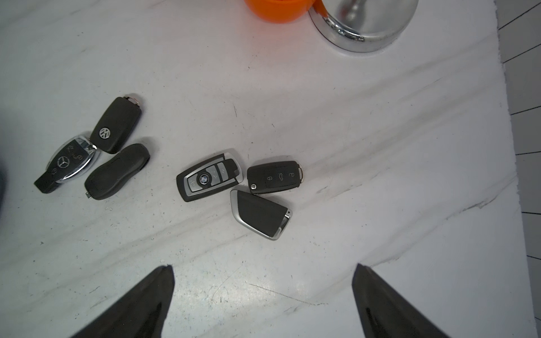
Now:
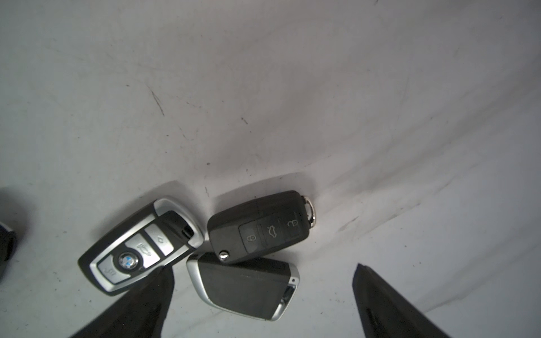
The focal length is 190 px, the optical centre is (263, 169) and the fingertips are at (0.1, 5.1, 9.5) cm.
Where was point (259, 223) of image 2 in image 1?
[275, 170]
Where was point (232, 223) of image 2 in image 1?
[261, 168]
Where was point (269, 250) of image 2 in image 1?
[278, 188]
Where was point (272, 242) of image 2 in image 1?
[280, 183]
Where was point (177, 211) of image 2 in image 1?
[234, 160]
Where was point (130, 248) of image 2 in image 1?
[207, 172]
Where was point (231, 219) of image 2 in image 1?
[261, 167]
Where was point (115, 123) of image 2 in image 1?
[213, 116]
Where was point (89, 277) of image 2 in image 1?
[179, 186]
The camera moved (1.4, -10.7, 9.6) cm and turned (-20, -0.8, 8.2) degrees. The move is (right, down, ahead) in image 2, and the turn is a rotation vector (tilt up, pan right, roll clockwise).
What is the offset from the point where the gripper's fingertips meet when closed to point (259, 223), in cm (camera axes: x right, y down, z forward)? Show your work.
Match in image 1: (275, 170)
Lens distortion: small
With the camera's turn undone = (275, 170) rotated by (20, 0.8, -8.2) degrees = (274, 99)
Shift in y = 99 - 223 = -124 px
Pixels from centre = 99 - 169 = -70 px
Depth = (focal length · move down - pixels from centre · move ahead) / shift = (190 · (-10.7) - (-70) · 9.6) / (-124) = (-2033 - (-672)) / (-124) = -1361 / (-124) = 11.0 cm
Right of the camera = (x - centre x) · depth / focal length = (259 - 263) · 11.0 / 190 = -0.2 cm
Down from the camera = (y - centre y) · depth / focal length = (223 - 169) · 11.0 / 190 = 3.1 cm
Offset = (right, down, depth) - fingertips = (-0.2, 3.1, 11.0) - (0.1, 5.1, 9.5) = (-0.3, -2.0, 1.5) cm
Between the fingers? no
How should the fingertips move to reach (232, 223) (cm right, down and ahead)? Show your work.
Match in image 1: (261, 168)
Lens distortion: small
With the camera's turn undone = (261, 168) rotated by (20, 0.8, -8.2) degrees = (259, 99)
Shift in y = 99 - 223 = -124 px
Pixels from centre = 99 - 169 = -70 px
Depth = (focal length · move down - pixels from centre · move ahead) / shift = (190 · (-10.7) - (-70) · 9.6) / (-124) = (-2033 - (-672)) / (-124) = -1361 / (-124) = 11.0 cm
Right of the camera = (x - centre x) · depth / focal length = (232 - 263) · 11.0 / 190 = -1.8 cm
Down from the camera = (y - centre y) · depth / focal length = (223 - 169) · 11.0 / 190 = 3.1 cm
Offset = (right, down, depth) - fingertips = (-1.8, 3.1, 11.0) - (0.1, 5.1, 9.5) = (-1.9, -2.0, 1.5) cm
Between the fingers? no
